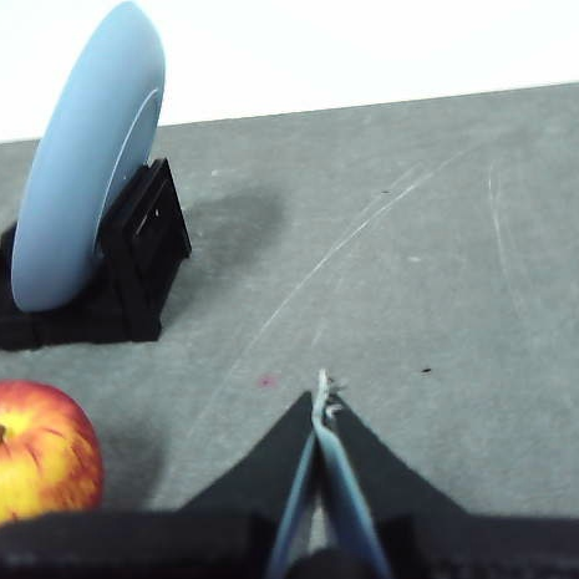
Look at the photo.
With depth held fixed, what translation aligns the gripper with the blue plate seen at (87,156)? 4.5 inches to the left, 1.5 inches up
Give the along-axis distance from the fingertip plane to the apple seen at (0,465). approx. 2.0 inches
how much left or right till im lined up with the apple seen at (0,465) 4.5 inches to the left
I need the approach-axis distance from the fingertips to the blue plate seen at (87,156). approx. 6.5 inches
